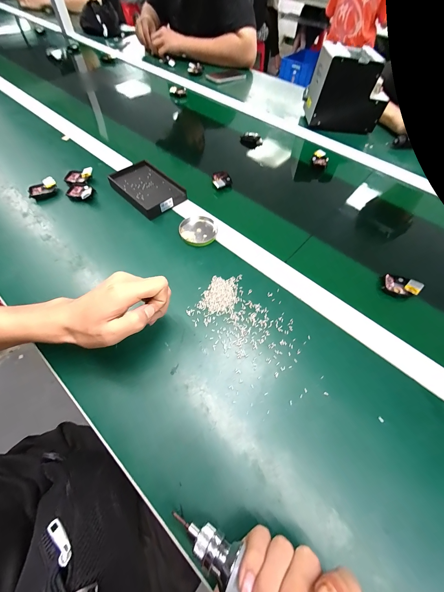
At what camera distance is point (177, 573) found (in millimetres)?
282

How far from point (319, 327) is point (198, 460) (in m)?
0.22

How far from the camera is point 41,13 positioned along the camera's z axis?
3.800 ft

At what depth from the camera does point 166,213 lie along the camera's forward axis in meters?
0.43

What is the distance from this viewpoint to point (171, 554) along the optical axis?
0.29 metres

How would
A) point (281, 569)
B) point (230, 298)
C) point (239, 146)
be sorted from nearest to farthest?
point (281, 569), point (230, 298), point (239, 146)

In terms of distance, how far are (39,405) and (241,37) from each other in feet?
5.09

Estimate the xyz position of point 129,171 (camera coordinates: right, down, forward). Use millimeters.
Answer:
(-187, -252, 463)

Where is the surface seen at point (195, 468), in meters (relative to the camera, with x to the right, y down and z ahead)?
(-0.028, 0.179, 0.237)

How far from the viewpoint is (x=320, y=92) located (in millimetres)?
567

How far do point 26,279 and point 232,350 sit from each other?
32.8 centimetres

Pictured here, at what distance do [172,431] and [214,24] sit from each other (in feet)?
4.32

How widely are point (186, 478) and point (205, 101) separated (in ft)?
3.24

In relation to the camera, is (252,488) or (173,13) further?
(173,13)

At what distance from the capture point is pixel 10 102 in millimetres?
636

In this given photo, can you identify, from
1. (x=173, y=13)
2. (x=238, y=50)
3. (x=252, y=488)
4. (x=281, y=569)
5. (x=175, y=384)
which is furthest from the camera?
(x=173, y=13)

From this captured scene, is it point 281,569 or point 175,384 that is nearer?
point 281,569

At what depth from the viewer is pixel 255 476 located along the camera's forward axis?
0.23 metres

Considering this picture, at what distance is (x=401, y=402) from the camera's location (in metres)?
0.28

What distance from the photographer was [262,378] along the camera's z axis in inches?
11.20

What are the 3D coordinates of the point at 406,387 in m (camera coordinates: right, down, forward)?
(0.227, 0.112, 0.282)

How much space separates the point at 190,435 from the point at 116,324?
14.7cm

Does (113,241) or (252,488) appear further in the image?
(113,241)
